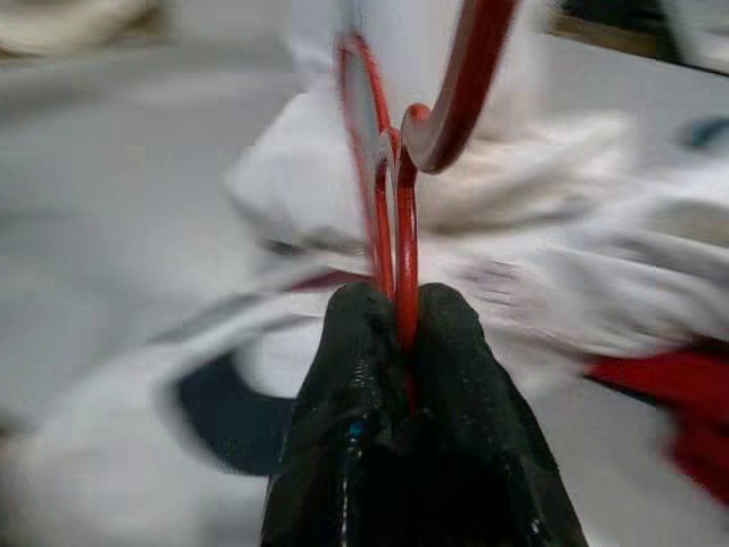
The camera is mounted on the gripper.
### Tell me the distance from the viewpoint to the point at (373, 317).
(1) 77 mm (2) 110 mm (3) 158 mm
(1) 77 mm

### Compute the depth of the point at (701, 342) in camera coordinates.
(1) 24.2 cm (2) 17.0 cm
(2) 17.0 cm

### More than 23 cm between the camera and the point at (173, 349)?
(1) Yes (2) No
(2) No

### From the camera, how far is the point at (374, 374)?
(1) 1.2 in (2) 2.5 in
(2) 2.5 in

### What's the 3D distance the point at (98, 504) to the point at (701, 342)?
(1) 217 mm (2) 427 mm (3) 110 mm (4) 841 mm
(1) 217 mm

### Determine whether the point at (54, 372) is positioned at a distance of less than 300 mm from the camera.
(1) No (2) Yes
(2) Yes

